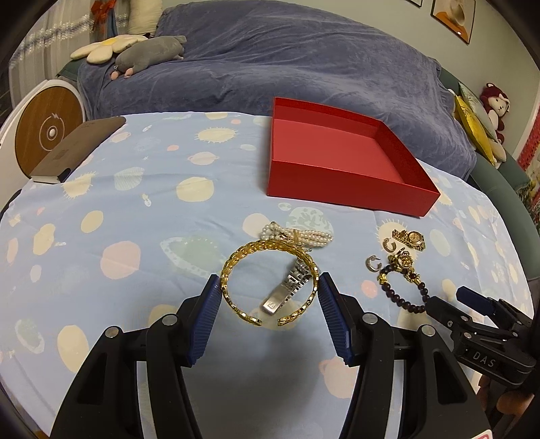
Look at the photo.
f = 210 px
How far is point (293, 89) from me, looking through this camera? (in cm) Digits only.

67.6

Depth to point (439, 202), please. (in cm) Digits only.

30.5

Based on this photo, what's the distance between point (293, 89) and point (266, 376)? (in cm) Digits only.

84.7

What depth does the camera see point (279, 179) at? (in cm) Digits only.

21.8

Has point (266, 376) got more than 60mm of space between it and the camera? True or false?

True.

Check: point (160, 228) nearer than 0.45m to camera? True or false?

True.

